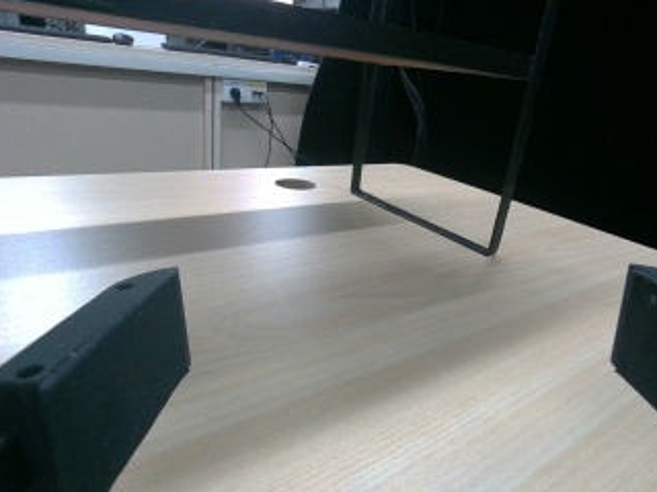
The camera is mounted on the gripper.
Check if the wooden table at (x=360, y=339) is closer to camera than the spot at (x=354, y=441). True or false?
Answer: false
the depth at the spot at (x=128, y=48)?
Answer: 1574 millimeters
Which is at less depth: the spot at (x=269, y=302) or the spot at (x=239, y=70)?
Answer: the spot at (x=269, y=302)
Is the spot at (x=315, y=454) set back farther from the camera than the spot at (x=237, y=271)? True or false?
Answer: false
